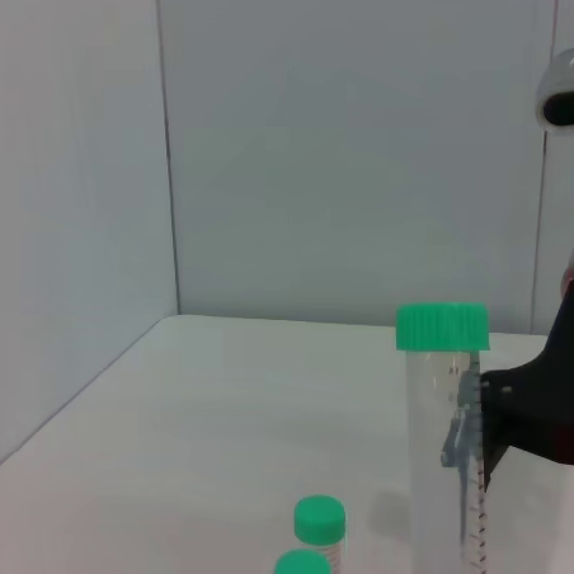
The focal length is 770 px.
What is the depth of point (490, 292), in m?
0.812
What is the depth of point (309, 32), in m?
0.771
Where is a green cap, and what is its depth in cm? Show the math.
Location: (318, 513)
Edge pixels: (295, 520), (344, 520)
Span in pixels = 344 − 295 = 49 px
Physical span ≈ 2.0 cm
Depth = focal length × physical span / span in pixels = 770 × 2.0 / 49 = 31.4 cm
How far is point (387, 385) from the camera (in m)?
0.702
